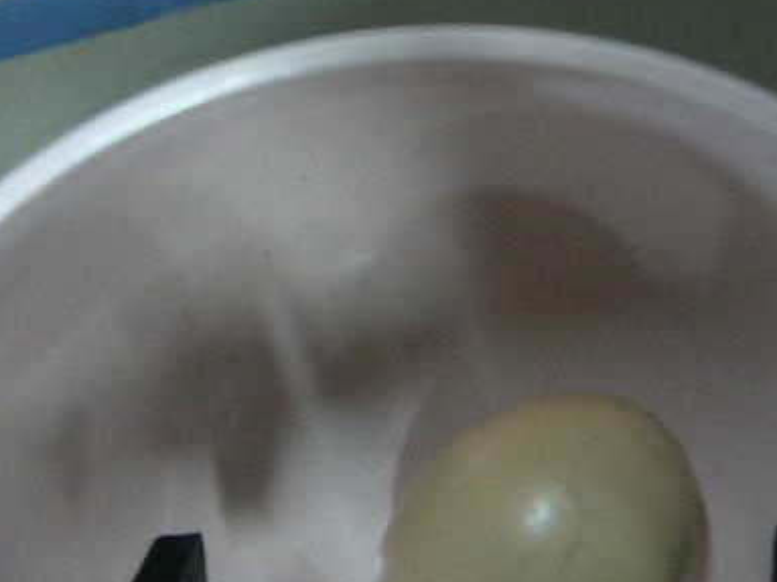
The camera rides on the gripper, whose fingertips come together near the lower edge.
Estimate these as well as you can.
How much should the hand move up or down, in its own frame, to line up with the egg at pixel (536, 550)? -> up 0.6 in
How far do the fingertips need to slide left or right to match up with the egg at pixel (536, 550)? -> right 0.2 in
